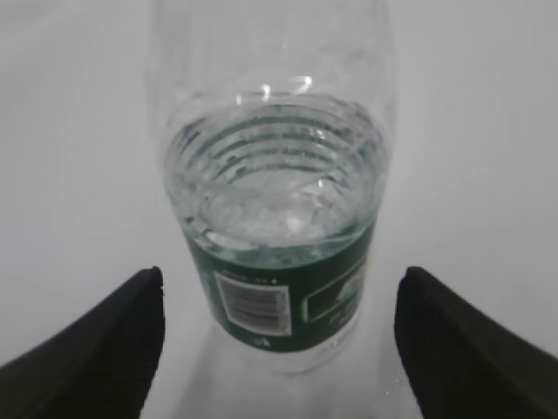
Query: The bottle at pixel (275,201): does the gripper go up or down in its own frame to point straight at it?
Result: down
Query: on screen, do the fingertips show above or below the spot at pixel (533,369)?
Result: above
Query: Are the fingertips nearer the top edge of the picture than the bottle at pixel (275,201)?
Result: no
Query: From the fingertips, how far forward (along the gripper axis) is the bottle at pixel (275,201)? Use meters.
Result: 0.104 meters
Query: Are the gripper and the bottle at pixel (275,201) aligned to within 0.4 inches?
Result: no
